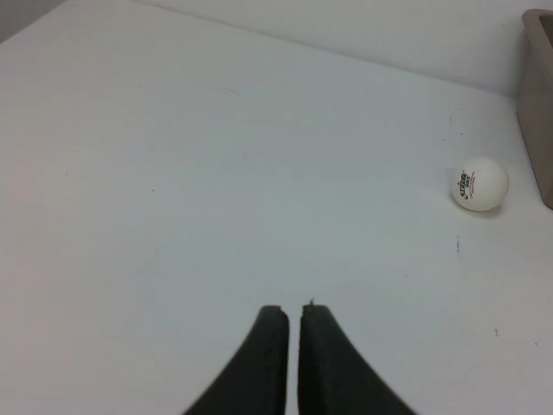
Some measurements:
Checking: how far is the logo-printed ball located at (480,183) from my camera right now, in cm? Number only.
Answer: 36.8
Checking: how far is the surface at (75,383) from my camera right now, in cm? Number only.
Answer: 23.9
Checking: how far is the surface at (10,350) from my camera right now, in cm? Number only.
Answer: 24.6
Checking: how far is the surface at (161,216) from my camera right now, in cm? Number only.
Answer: 32.7
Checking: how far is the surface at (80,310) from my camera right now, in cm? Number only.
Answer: 26.7
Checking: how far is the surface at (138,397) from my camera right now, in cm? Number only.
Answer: 23.9
